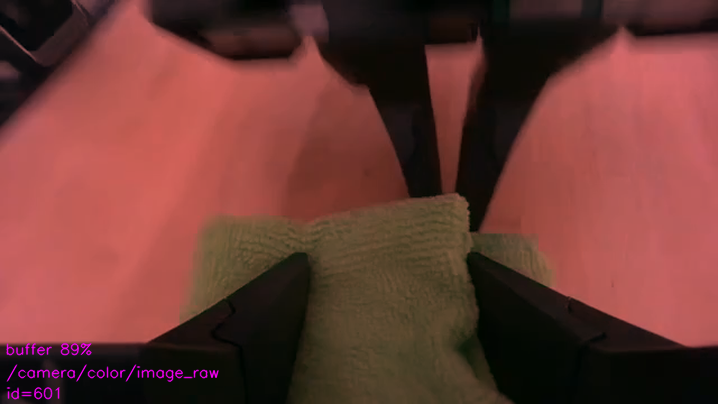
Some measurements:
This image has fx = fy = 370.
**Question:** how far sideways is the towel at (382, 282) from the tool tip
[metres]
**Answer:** 0.004 metres left.

